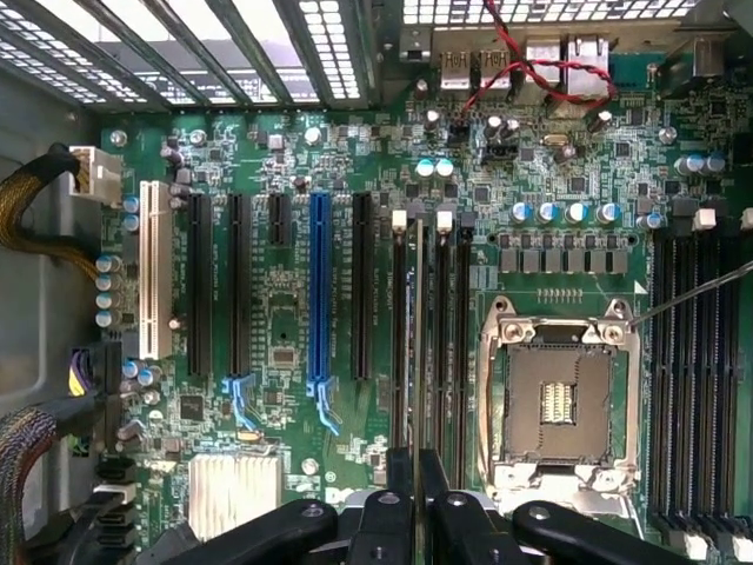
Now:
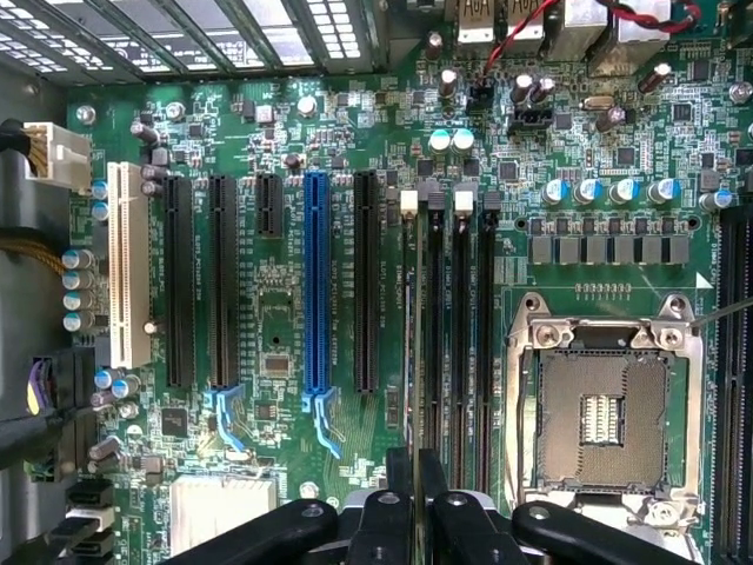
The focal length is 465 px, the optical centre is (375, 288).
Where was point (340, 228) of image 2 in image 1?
[340, 240]
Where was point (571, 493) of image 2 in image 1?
[533, 465]
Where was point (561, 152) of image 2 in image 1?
[525, 179]
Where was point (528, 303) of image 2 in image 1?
[498, 304]
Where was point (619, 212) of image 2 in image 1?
[572, 230]
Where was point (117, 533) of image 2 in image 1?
[138, 507]
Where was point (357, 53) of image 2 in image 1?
[356, 94]
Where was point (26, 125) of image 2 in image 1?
[71, 148]
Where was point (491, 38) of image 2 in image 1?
[467, 86]
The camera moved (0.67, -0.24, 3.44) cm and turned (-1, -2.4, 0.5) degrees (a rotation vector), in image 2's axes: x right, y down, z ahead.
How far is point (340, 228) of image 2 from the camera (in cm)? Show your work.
Match in image 1: (340, 240)
Lens distortion: small
Without the rotation = (340, 240) rotated by (1, 2.4, -0.5) degrees = (359, 232)
Parallax in x = 359 - 340 = 19 px
Pixels from centre = 359 - 375 = -16 px
Depth = (focal length * move right - pixels from centre * move ahead) / parallax = (465 * 0.67 - (-16) * 3.44) / 19 = (311.55 - (-55.04)) / 19 = 366.59 / 19 = 19.3 cm
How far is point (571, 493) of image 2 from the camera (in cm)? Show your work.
Match in image 1: (533, 465)
Lens distortion: small
Without the rotation = (533, 465) rotated by (1, 2.4, -0.5) degrees = (555, 457)
Parallax in y = 457 - 493 = -36 px
Pixels from centre = 457 - 288 = 169 px
Depth = (focal length * move down - pixels from centre * move ahead) / parallax = (465 * (-0.24) - 169 * 3.44) / (-36) = (-111.6 - 581.36) / (-36) = -692.96 / (-36) = 19.2 cm
